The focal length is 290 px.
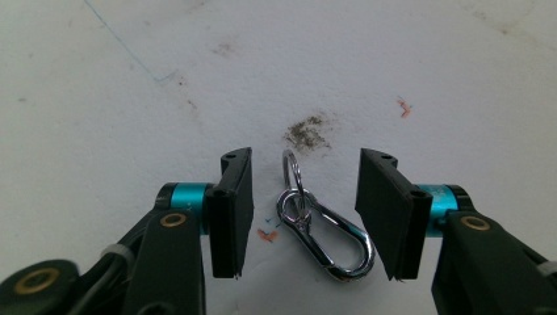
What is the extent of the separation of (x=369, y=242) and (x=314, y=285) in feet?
0.099

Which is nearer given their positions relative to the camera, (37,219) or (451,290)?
(451,290)

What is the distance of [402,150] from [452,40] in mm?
85

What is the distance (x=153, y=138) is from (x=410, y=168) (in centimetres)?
13.0

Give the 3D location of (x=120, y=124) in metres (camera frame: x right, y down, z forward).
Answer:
(-0.083, -0.017, 0.148)

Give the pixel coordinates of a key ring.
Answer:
(329, 239)

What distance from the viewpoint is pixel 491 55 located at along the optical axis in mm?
168

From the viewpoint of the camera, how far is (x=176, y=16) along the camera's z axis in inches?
6.98

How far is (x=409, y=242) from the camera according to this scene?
0.073 m

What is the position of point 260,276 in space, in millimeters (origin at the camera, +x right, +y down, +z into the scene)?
(-8, 51, 121)

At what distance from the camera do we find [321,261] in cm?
12.1

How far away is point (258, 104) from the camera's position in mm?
154

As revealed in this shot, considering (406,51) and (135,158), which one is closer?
(135,158)

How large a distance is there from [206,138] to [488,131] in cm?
14.7

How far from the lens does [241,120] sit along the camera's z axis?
0.150 meters

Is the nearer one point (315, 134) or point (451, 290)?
point (451, 290)

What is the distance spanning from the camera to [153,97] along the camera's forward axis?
0.506ft

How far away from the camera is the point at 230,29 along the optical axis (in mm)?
173
